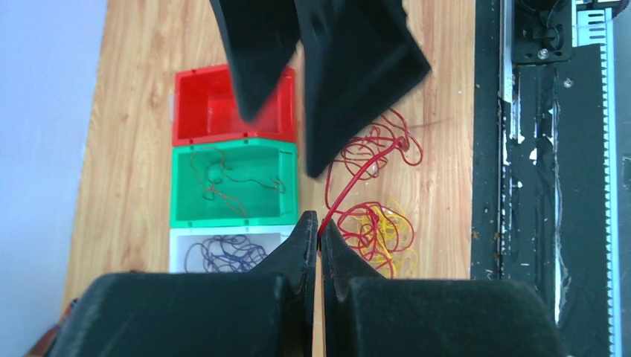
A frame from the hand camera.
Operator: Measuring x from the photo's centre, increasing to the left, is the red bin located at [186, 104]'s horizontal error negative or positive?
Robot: positive
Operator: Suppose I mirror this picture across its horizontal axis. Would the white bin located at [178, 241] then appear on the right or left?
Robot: left
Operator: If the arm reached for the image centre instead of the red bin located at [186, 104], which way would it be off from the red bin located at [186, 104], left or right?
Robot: right
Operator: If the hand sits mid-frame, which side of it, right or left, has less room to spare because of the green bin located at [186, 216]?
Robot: left
